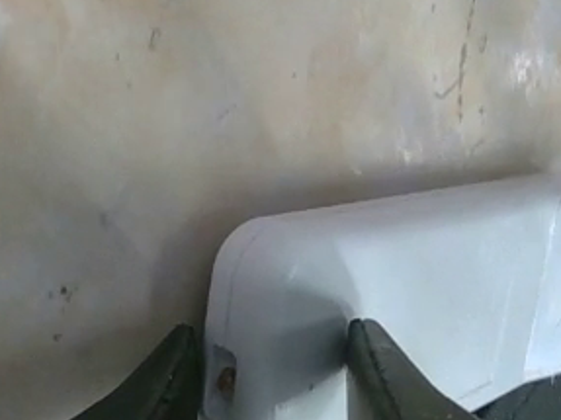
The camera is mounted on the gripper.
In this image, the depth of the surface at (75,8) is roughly 12 cm.
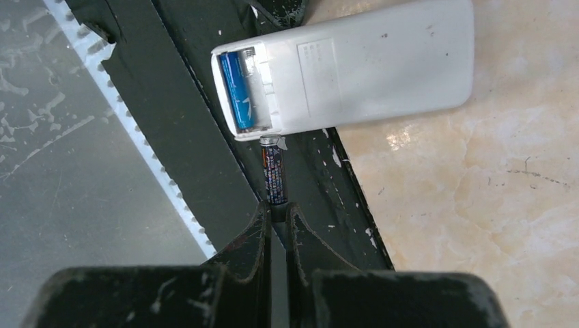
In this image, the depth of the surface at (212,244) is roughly 22 cm.
